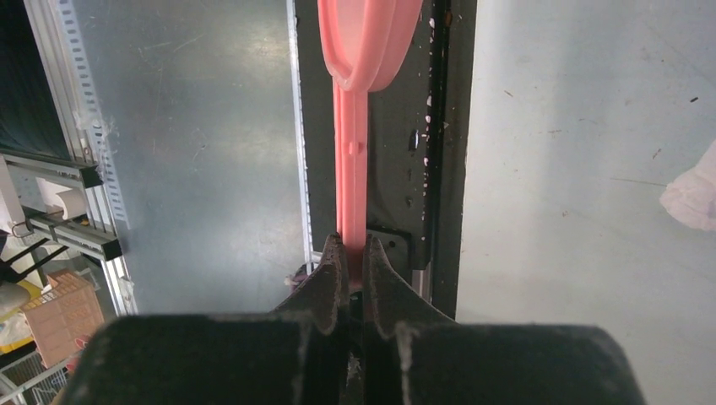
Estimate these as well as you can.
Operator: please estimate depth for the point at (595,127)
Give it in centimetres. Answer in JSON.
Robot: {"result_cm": 23.0}
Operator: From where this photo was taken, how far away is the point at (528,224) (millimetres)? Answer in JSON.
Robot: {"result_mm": 268}
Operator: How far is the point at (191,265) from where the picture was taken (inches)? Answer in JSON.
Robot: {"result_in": 19.6}
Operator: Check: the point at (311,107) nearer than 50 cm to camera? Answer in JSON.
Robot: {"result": true}
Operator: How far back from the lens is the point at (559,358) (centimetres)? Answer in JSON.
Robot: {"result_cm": 3.1}
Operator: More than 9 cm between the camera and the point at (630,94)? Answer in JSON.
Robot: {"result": true}
